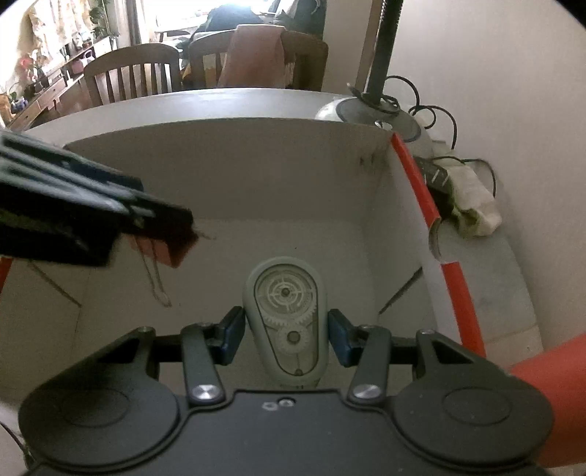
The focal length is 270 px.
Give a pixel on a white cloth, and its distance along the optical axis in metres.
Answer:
[465, 205], 0.274 metres

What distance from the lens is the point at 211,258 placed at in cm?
23.0

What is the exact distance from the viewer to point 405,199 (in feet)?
0.544

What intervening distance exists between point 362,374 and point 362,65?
6.781 ft

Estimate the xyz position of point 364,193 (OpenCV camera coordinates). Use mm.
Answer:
(68, -49, 230)

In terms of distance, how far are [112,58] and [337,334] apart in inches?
41.85

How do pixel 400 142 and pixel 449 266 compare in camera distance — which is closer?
pixel 449 266

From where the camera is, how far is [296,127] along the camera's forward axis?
0.589ft

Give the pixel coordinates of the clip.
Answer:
(175, 252)

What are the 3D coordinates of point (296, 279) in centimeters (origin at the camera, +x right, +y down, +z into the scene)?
(0.5, 1.4, 12.8)

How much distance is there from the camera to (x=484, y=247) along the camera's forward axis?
0.857 feet

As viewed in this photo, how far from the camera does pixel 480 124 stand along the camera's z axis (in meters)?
0.347

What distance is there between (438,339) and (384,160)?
157 mm

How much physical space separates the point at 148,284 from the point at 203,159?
0.375 feet

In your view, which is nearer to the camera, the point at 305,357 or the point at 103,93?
the point at 305,357

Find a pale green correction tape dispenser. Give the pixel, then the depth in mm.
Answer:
(285,315), 122 mm

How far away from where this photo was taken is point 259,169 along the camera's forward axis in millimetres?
210

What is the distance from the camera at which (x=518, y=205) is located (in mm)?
289

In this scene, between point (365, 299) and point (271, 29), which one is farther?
point (271, 29)

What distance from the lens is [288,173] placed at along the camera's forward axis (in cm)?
21.3
